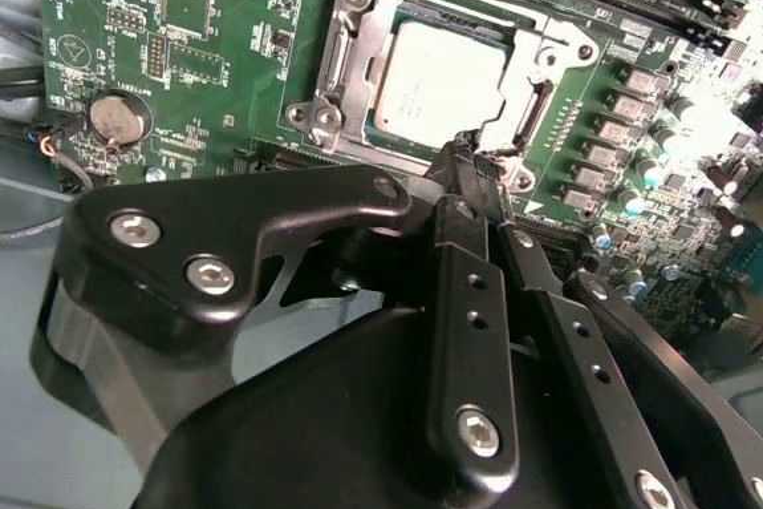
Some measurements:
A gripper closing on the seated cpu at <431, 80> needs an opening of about 4.4 centimetres.
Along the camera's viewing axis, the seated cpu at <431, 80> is 18.6 centimetres out.
